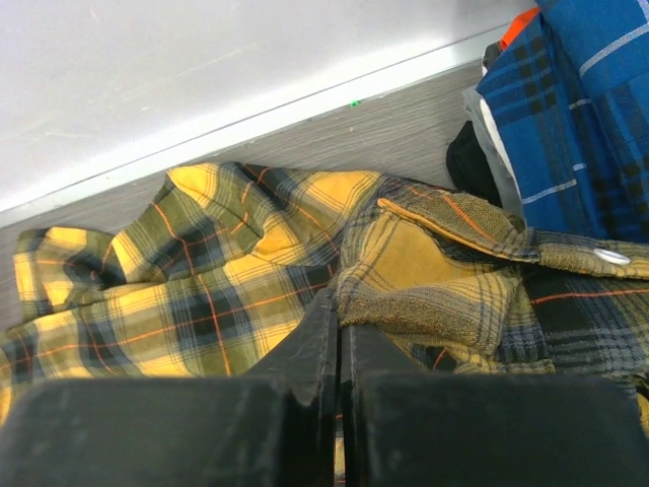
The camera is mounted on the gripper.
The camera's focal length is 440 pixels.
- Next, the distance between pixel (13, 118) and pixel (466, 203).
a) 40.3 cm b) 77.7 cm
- a
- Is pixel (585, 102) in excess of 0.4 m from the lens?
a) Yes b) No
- b
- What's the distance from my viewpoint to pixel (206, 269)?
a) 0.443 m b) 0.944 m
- a
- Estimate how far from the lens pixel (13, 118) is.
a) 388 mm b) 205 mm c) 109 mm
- a
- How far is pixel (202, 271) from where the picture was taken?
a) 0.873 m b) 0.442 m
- b
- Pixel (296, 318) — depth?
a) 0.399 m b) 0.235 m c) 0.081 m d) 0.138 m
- a
